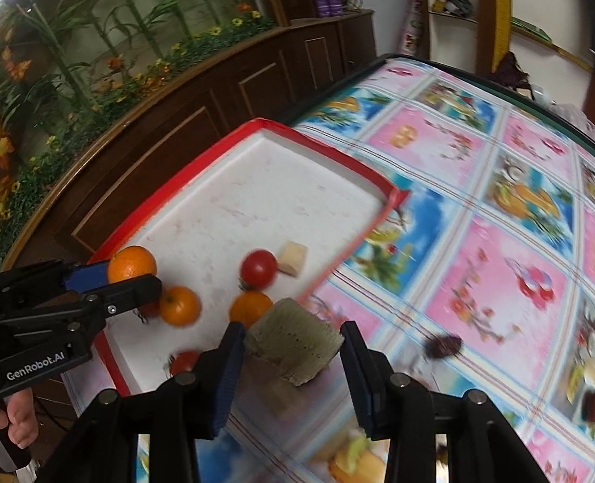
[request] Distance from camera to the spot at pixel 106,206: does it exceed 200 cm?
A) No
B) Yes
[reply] A)
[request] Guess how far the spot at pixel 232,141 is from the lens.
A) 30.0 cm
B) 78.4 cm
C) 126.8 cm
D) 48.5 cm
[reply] A)
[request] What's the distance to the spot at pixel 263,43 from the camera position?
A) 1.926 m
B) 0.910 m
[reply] B)
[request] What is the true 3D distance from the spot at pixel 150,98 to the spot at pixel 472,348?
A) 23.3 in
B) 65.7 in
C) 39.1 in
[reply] C)
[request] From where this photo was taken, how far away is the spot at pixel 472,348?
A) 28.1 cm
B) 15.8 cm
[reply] B)
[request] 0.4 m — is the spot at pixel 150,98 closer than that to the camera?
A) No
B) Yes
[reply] A)
